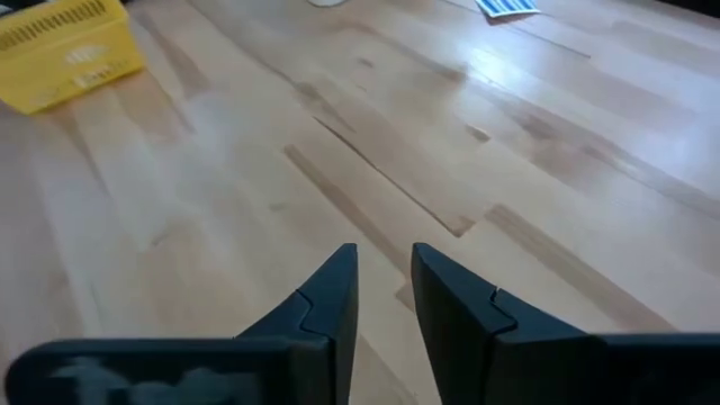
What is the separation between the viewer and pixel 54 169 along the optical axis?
326mm

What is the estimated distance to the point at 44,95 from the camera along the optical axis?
366 mm

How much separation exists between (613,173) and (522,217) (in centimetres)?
7.8

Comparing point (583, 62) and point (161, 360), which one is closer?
point (161, 360)

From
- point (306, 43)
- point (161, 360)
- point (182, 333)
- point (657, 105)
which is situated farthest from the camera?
point (306, 43)

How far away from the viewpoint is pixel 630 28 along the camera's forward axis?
0.35m

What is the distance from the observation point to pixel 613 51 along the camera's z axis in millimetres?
337

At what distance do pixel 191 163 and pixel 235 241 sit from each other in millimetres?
95

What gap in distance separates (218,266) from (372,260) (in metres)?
0.11

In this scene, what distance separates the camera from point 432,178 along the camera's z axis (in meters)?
0.27

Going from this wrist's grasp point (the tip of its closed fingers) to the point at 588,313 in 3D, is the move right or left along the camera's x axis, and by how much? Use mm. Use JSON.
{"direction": "right", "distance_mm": 119}

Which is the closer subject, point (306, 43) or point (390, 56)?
point (390, 56)

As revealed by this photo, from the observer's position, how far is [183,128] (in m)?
0.34

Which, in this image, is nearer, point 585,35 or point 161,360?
point 161,360

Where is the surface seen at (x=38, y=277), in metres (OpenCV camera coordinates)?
(-0.230, 0.055, 0.261)

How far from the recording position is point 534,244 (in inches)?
9.19

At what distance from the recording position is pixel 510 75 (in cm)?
33.3

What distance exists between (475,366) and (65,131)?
437mm

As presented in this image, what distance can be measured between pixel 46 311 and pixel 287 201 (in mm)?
175

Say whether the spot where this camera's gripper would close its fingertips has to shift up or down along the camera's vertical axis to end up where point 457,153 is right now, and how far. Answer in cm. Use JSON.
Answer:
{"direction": "up", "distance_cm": 5.6}

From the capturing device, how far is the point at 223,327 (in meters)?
0.23

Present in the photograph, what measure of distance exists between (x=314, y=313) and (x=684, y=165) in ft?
1.00

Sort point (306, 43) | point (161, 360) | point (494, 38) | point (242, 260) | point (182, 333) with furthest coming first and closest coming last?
point (306, 43)
point (494, 38)
point (242, 260)
point (182, 333)
point (161, 360)

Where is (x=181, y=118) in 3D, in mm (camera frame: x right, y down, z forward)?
(-169, -79, 349)

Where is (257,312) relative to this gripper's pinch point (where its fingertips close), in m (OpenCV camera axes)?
(-0.074, 0.051, 0.119)

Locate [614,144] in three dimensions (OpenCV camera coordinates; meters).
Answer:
(0.192, -0.042, 0.273)

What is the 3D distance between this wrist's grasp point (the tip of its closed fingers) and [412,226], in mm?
145
